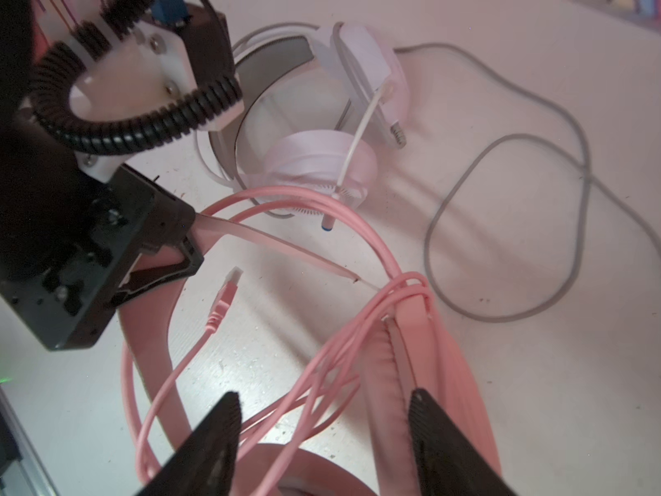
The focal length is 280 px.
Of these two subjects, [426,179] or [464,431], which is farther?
[426,179]

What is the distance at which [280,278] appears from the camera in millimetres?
285

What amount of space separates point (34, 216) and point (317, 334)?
21.2 cm

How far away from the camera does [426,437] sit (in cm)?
8.7

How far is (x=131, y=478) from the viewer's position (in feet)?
0.88

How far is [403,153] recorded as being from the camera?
0.29m

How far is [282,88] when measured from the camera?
33.5cm

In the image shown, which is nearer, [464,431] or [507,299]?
[464,431]

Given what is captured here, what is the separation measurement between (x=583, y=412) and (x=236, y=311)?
0.31 metres

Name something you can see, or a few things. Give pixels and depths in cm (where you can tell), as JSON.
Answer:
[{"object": "white headphones", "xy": [331, 108], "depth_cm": 31.8}, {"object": "pink plug", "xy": [228, 292]}]

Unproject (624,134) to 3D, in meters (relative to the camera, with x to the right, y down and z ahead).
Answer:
(0.270, -0.098, 0.261)

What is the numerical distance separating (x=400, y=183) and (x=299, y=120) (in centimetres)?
13.7

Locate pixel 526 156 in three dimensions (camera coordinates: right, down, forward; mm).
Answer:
(189, -82, 271)

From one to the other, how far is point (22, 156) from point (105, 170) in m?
0.02

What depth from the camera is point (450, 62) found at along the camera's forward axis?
0.31 m

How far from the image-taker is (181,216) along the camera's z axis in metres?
0.12

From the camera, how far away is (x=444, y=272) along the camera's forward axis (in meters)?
0.26

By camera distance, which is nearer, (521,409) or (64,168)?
(64,168)
